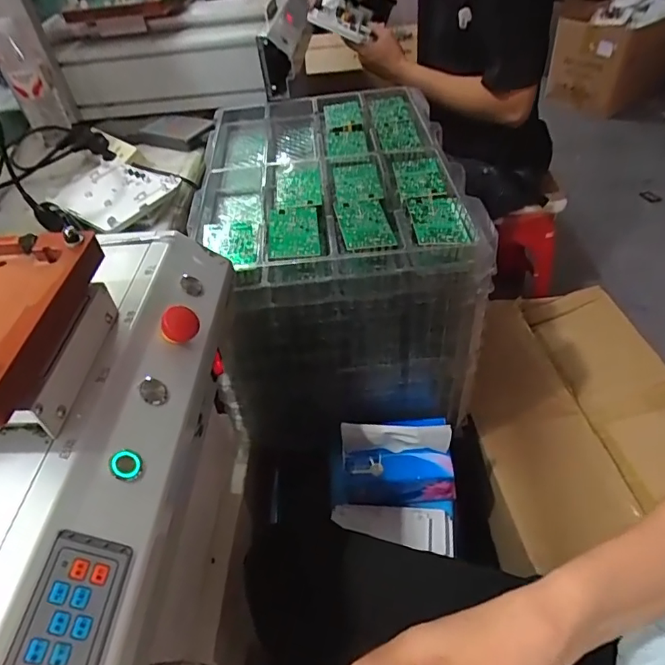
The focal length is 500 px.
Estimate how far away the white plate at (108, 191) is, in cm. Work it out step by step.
Opposite edges: (52, 201), (180, 179)
Physical span: about 20.4 cm
Span in the image = sqrt((180 - 52)^2 + (201 - 179)^2) = 130 px
Depth = focal length * physical span / span in the image = 500 * 20.4 / 130 = 78.5 cm
